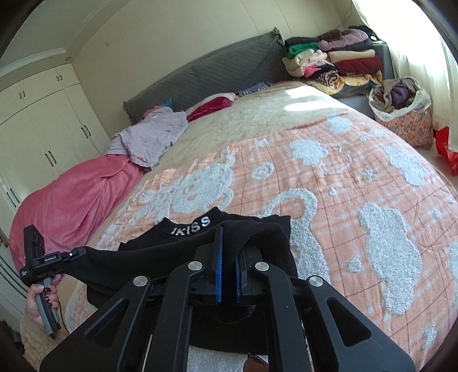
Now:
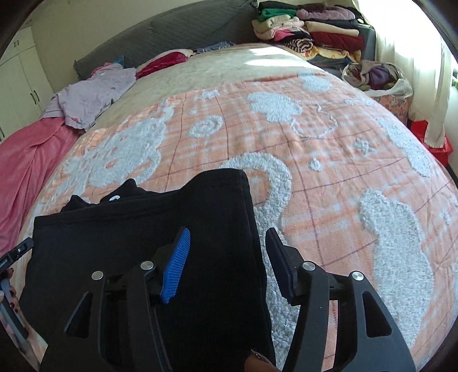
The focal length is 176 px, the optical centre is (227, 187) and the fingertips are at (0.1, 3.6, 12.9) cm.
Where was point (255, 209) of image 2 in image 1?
[295, 220]
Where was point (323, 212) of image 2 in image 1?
[335, 219]
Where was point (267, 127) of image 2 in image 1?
[303, 169]
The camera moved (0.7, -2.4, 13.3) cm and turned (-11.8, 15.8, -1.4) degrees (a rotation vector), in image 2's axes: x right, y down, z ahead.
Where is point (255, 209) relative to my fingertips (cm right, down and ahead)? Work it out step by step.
Same point in image 1: (295, 220)
Lens distortion: too large to triangulate
Depth by eye ~ 16.8 cm
Right of the camera = (x - centre x) * depth / focal length = (255 - 227) * 16.8 / 176 = 2.7 cm
Down from the camera = (y - centre y) * depth / focal length = (209 - 187) * 16.8 / 176 = 2.1 cm
Offset = (right, down, depth) - fingertips = (2.7, 2.1, 16.8) - (0.1, 3.6, 12.9) = (2.6, -1.5, 3.9) cm
Between the fingers? no
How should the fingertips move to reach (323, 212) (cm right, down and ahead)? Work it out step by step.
Same point in image 1: (335, 219)
Lens distortion: too large to triangulate
Depth by eye ~ 14.7 cm
Right of the camera ~ 9.0 cm
Down from the camera ~ 2.4 cm
Offset = (right, down, depth) - fingertips = (9.0, 2.4, 14.7) - (0.1, 3.6, 12.9) = (8.9, -1.2, 1.8) cm
Between the fingers? no
